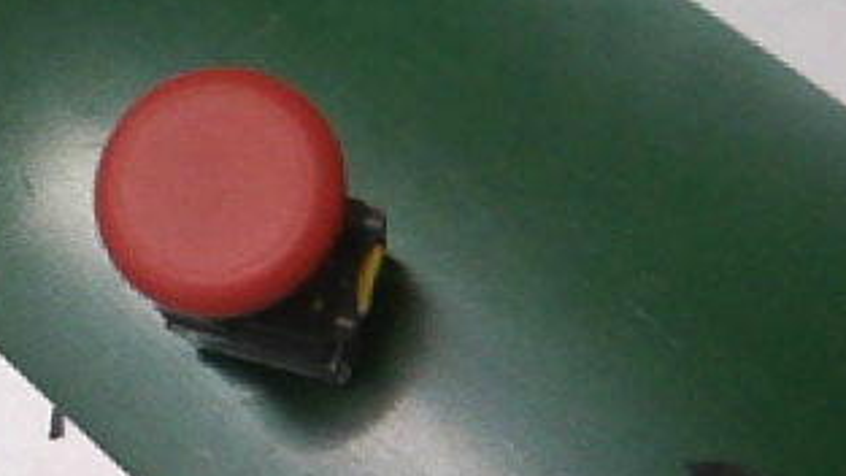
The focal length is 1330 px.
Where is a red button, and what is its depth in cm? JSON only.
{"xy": [222, 166], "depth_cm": 20.0}
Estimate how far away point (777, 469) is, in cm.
24.5
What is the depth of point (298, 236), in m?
0.197
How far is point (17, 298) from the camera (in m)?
0.271
